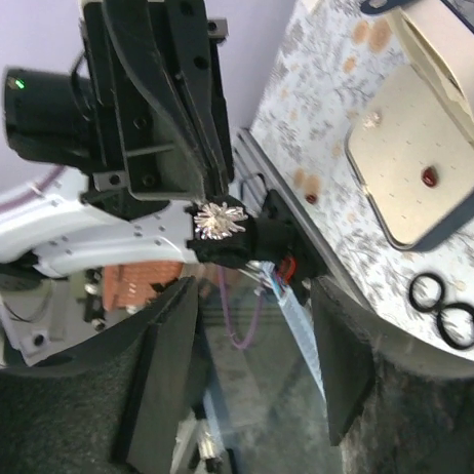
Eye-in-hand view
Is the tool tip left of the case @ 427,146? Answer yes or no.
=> yes
